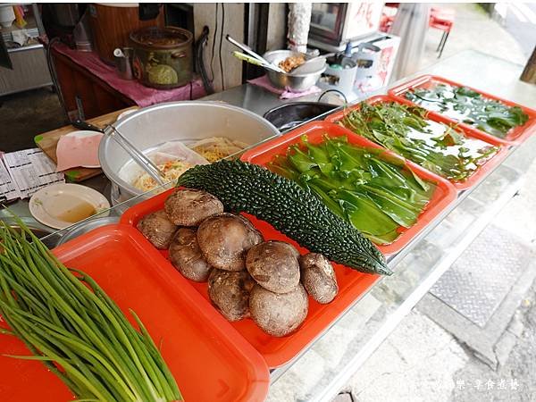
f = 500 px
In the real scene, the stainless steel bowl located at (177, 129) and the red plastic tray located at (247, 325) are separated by 62.0 cm, point to point.
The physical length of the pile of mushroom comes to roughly 27.1 cm.
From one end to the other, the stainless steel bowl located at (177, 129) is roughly 39.1 cm.
